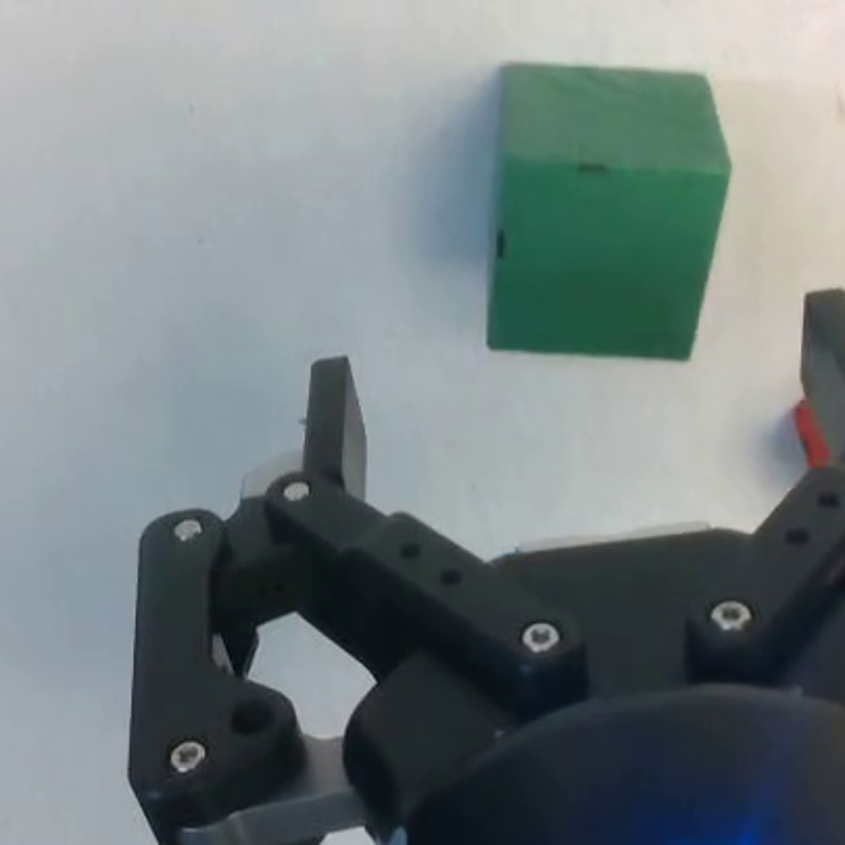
the green block near (604, 211) width across: 1.9in
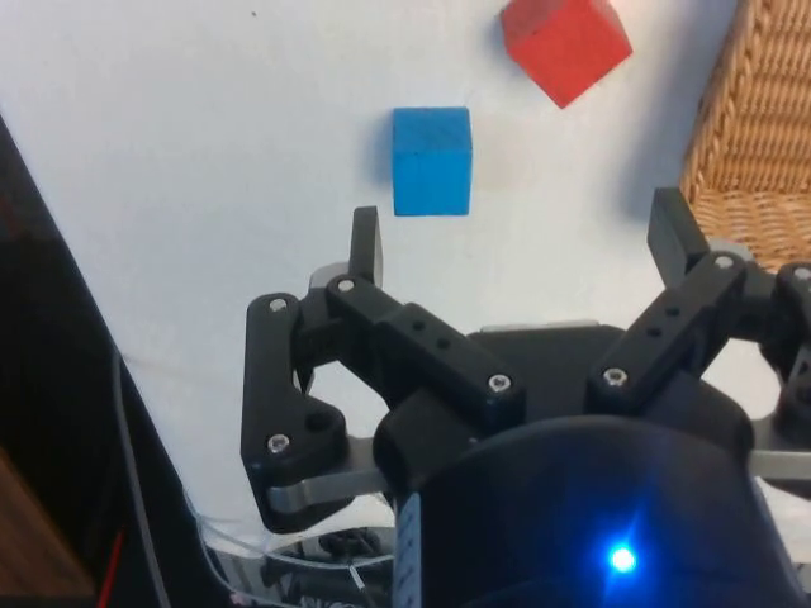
the blue block near (431, 160) width across: 1.9in
